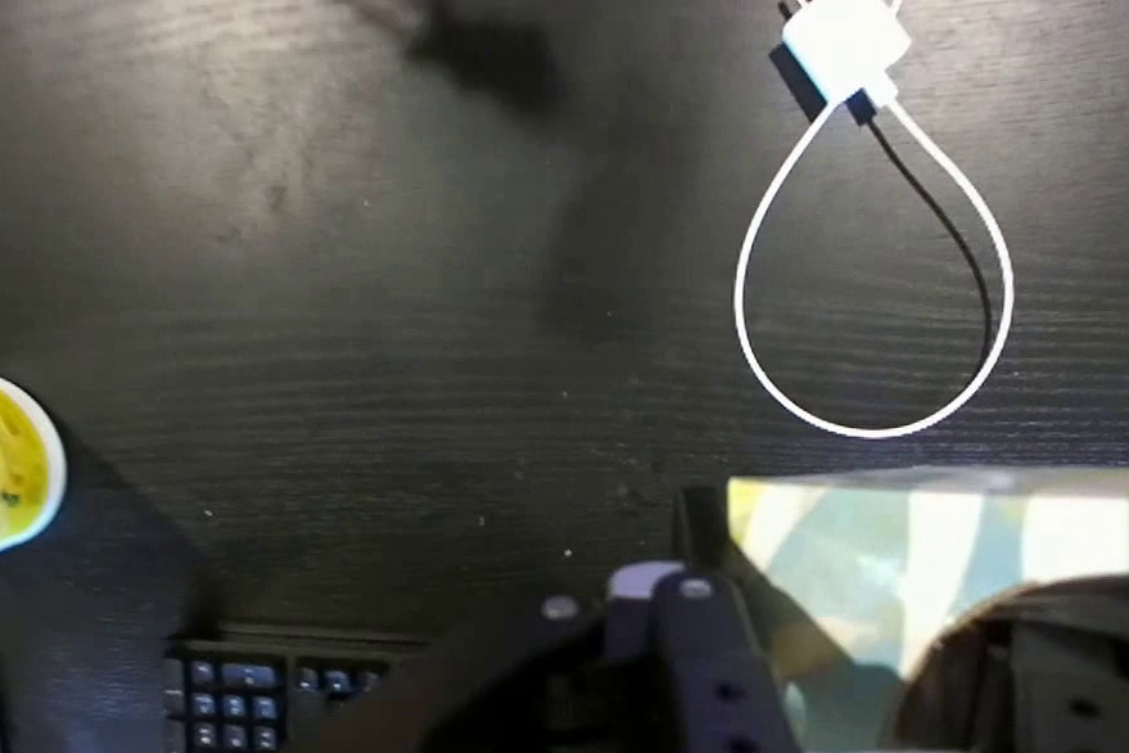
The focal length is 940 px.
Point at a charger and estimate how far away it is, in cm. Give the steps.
Location: (850, 49)
Opposite edges: (752, 219), (994, 219)
Apparent size = 994 - 752 = 242 px
Real size: about 12.1 cm
Distance = focal length * real size / apparent size = 940 * 12.1 / 242 = 47.0 cm
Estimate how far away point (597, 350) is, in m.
0.520
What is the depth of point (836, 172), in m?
0.484
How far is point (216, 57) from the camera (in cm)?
51.6
